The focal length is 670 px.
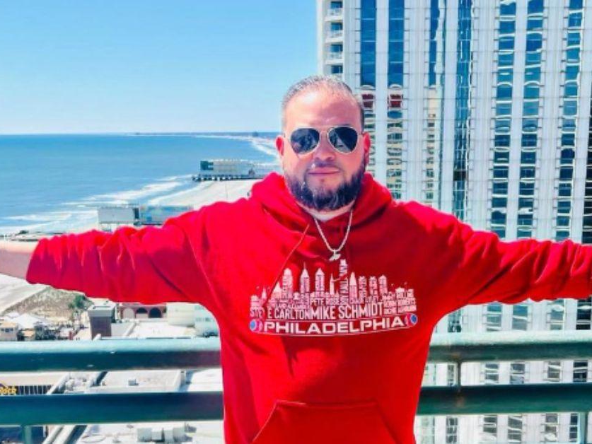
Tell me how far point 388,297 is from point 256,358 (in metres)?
0.35

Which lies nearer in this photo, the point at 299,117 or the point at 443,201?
the point at 299,117

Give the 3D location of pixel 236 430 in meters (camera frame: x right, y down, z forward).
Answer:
(-0.15, 0.52, 1.67)

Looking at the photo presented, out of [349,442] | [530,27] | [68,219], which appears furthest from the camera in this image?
[68,219]

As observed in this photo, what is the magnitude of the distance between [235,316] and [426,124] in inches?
731

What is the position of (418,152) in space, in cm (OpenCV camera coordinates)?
(360, -205, 1962)

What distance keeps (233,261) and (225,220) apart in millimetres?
111

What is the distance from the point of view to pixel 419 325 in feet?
5.36

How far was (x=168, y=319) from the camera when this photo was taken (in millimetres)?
25463

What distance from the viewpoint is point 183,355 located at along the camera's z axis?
5.59 feet

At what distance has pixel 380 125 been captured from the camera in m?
19.5

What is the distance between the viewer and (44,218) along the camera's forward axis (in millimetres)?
49272

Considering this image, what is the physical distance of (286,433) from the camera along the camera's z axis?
161 cm

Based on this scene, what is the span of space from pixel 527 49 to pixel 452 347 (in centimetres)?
1883

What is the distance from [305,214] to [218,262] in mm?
245

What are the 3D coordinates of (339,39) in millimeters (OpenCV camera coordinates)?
(1513, -6273, 23075)

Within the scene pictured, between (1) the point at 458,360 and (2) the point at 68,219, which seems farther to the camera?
(2) the point at 68,219

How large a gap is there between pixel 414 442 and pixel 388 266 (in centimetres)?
45

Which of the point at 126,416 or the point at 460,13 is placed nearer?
the point at 126,416

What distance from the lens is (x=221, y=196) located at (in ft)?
200

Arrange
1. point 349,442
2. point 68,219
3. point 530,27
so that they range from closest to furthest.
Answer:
point 349,442 < point 530,27 < point 68,219

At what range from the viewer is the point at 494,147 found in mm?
19030

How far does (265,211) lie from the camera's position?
5.60ft
